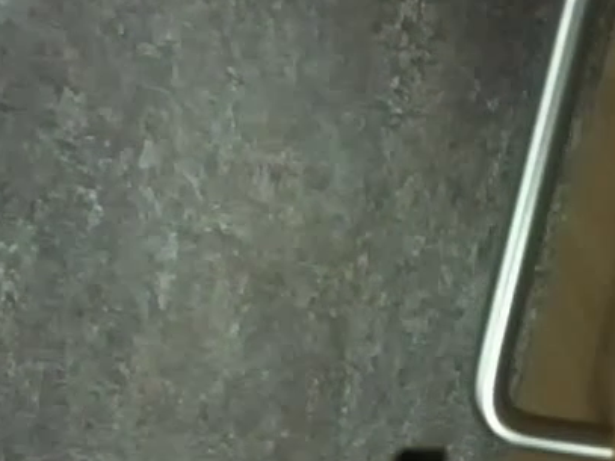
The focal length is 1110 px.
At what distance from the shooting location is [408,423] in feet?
3.43

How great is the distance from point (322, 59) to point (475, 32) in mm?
128

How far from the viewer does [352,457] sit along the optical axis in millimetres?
1056

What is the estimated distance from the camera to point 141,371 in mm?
1031

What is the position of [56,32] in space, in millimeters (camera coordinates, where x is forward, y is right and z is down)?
(945, -189, -152)

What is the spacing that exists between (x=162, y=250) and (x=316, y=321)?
0.476ft

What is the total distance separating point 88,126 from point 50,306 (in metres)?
0.16

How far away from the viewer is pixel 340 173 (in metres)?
0.97

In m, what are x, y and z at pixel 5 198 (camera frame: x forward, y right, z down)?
(0.986, -0.241, -0.023)

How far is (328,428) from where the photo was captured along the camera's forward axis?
3.434ft

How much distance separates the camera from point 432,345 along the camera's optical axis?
1.02 meters

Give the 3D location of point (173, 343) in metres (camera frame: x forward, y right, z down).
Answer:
(1.023, -0.116, 0.102)

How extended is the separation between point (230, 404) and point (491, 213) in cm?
29.7

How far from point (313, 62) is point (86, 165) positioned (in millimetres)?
205

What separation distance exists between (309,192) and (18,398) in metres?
0.32

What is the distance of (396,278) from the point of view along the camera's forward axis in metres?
1.00

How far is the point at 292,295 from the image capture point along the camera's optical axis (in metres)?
1.01

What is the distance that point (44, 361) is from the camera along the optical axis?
102.9 cm
